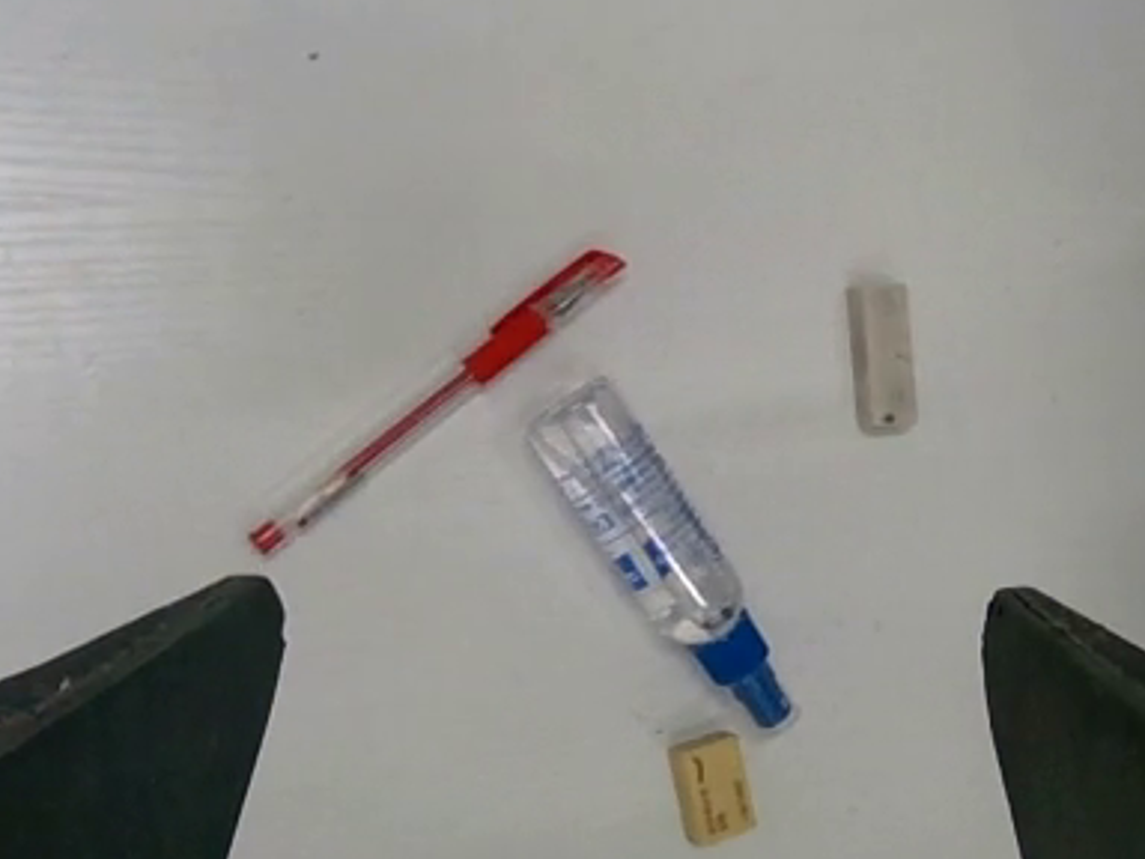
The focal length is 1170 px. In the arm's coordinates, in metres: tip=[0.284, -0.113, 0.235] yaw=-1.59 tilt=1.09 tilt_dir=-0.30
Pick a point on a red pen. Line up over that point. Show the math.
Red pen: pixel (442, 398)
Spot straight below the gripper: (305, 621)
Error right in the picture ≈ 0.037 m
Error up in the picture ≈ 0.069 m
Picture right, in the arm's axes = (cos(yaw), sin(yaw)) = (cos(-1.59), sin(-1.59)) = (-0.019, -1.000)
Picture up, in the arm's axes = (-sin(yaw), cos(yaw)) = (1.000, -0.019)
Move = error right × picture right + error up × picture up = 0.037 × (-0.019, -1.000) + 0.069 × (1.000, -0.019) = (0.068, -0.038) m
Goal = tip + move = (0.284, -0.113) + (0.068, -0.038) = (0.352, -0.151) m
Length of the move = √(0.068² + (-0.038)²) = 0.078 m
Lined up before moving (within 0.02 m)? 0.078 ≥ 0.02, so no
